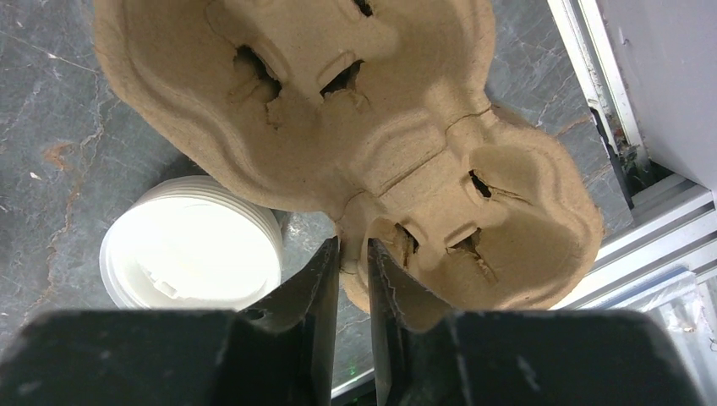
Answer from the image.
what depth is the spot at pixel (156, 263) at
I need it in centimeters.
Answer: 19.8 centimeters
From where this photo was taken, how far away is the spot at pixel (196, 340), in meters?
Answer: 0.032 meters
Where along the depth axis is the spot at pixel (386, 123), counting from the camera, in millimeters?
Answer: 135 millimeters
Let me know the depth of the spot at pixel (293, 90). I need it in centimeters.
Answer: 15.2 centimeters
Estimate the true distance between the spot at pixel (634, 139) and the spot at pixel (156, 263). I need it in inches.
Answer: 13.3 inches
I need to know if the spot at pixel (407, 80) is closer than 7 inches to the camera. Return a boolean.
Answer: true
